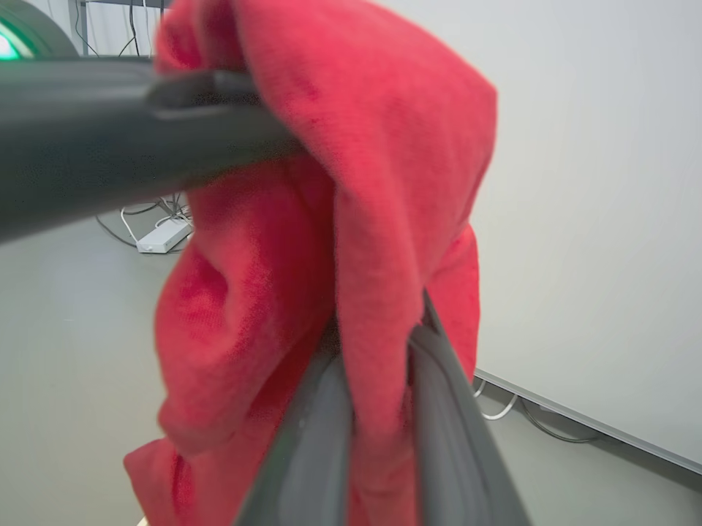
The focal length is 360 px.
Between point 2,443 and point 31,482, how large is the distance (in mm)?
109

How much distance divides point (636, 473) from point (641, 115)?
0.58 m

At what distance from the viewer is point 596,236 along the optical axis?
0.45 meters

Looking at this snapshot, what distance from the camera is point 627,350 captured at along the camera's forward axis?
47.5 cm

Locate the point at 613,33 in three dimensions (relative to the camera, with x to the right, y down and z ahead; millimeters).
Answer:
(288, -255, 354)

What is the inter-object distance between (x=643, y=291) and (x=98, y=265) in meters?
1.29

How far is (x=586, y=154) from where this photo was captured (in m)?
0.41

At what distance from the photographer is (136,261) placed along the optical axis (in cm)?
111.0

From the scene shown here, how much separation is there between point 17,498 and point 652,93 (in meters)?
0.99

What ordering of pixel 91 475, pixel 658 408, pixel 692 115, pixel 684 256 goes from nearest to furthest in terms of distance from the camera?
pixel 692 115, pixel 684 256, pixel 658 408, pixel 91 475

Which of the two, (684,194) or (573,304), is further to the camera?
(573,304)

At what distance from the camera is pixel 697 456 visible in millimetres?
473

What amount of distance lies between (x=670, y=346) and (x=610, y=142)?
294mm

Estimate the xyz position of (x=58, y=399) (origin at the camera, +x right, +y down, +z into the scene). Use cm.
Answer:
(-53.2, 24.8, 68.2)

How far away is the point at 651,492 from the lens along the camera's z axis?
20.36 inches

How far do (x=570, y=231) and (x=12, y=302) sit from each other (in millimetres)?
1233

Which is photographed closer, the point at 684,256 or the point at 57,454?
the point at 684,256

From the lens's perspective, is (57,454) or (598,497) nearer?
(598,497)

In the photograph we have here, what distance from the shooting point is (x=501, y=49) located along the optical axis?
42.6 cm

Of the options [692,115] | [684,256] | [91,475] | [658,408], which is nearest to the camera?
[692,115]

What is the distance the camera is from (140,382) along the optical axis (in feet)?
2.36

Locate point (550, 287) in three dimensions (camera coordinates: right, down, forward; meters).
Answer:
(0.300, 0.037, 0.507)

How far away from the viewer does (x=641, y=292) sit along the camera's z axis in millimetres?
437
